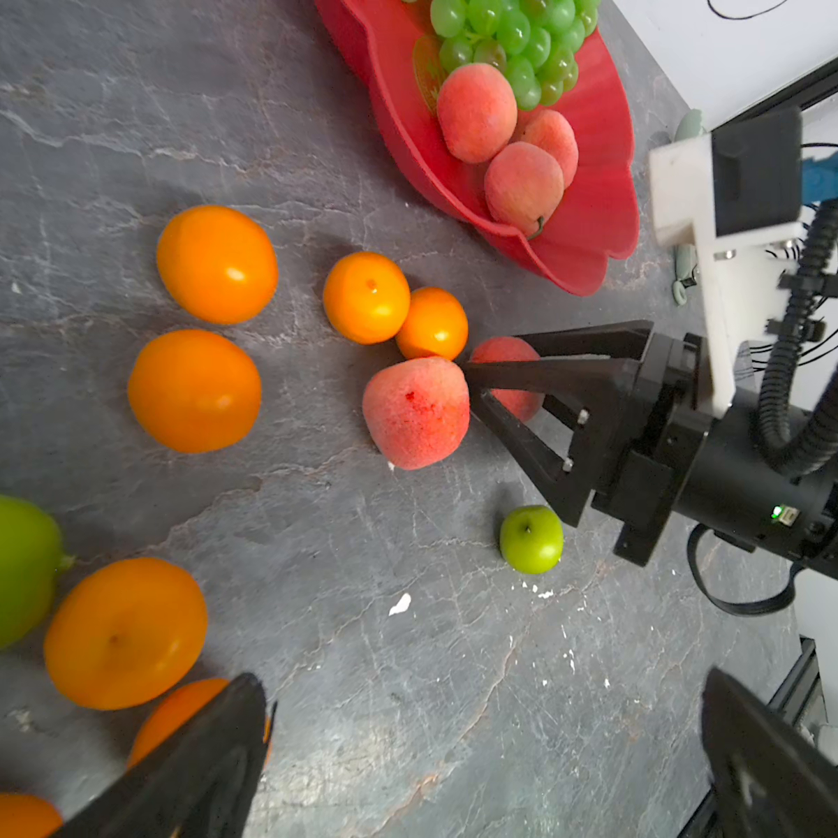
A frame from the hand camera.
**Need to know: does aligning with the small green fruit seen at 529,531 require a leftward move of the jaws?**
No

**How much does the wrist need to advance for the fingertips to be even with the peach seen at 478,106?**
0.210 m

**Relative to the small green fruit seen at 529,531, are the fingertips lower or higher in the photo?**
Lower

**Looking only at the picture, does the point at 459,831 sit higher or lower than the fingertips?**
Lower

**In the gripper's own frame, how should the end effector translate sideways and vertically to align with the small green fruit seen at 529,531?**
Right 0.021 m; down 0.056 m

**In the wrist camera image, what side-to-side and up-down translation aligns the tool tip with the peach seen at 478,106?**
Left 0.003 m; up 0.114 m

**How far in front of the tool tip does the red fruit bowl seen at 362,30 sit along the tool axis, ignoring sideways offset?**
0.142 m

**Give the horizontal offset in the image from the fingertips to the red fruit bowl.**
Left 0.043 m

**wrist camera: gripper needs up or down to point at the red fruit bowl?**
Up

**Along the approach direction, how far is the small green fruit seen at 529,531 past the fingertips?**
0.116 m

